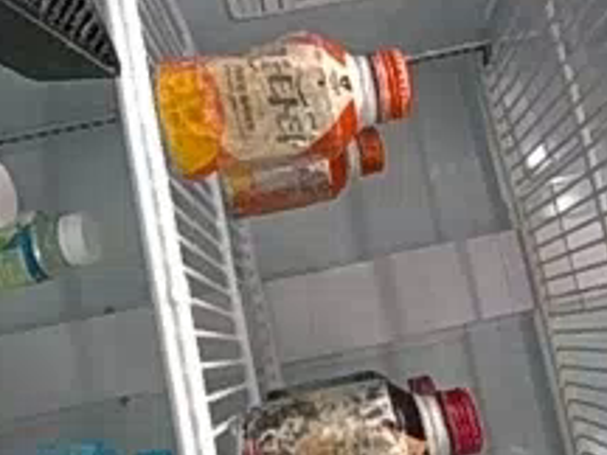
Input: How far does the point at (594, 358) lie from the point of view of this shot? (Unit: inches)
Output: The point at (594, 358) sits about 22.6 inches away.
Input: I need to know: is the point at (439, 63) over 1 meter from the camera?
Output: no
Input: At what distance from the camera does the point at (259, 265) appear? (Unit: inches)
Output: Estimated at 25.8 inches.
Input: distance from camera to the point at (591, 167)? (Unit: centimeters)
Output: Around 45.0 centimeters.
